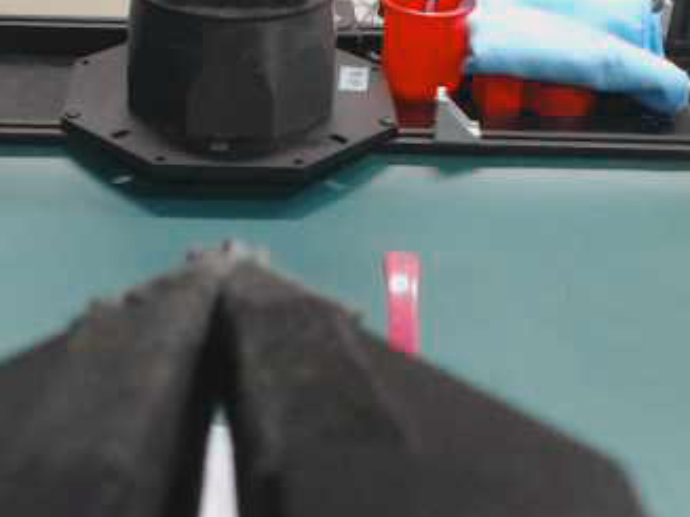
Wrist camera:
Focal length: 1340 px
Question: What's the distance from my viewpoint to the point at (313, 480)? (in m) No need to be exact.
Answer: Around 0.07 m.

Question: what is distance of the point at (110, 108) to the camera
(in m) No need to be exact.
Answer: Around 0.77 m.

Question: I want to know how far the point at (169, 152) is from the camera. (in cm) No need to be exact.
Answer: Around 73 cm.

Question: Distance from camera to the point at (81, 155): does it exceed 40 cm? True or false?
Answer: True.

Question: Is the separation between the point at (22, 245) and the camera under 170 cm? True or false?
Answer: True.

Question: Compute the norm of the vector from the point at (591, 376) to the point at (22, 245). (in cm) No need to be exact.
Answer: Around 29 cm.

